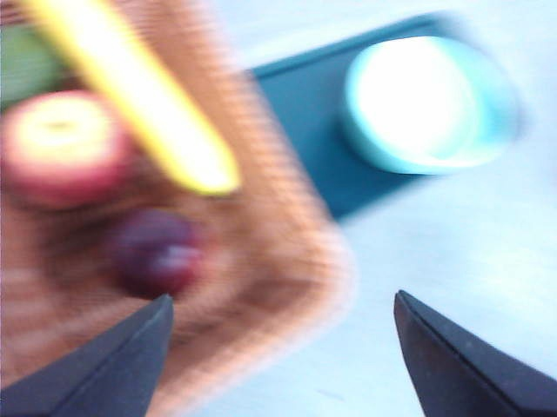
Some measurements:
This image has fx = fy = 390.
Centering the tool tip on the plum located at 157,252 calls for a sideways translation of 73 millimeters left.
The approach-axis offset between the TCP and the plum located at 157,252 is 95 millimeters.
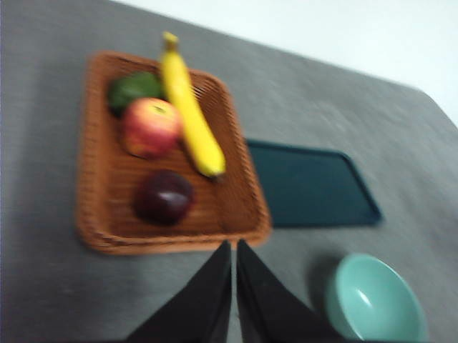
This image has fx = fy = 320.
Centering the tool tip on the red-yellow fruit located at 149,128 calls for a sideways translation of 97 millimeters left.
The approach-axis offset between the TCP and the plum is 187 millimeters.
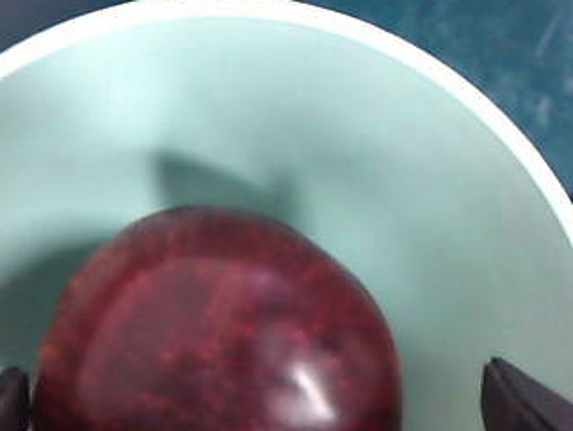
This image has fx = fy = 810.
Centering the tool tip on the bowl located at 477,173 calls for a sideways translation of 36 millimeters right.
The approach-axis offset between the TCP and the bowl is 24 millimeters.
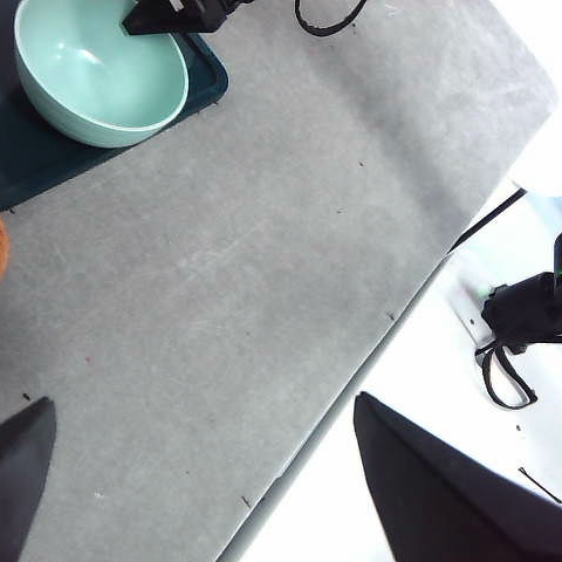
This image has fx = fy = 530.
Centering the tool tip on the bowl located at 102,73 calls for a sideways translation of 84 millimeters left.
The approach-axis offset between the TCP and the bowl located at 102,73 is 349 millimeters.
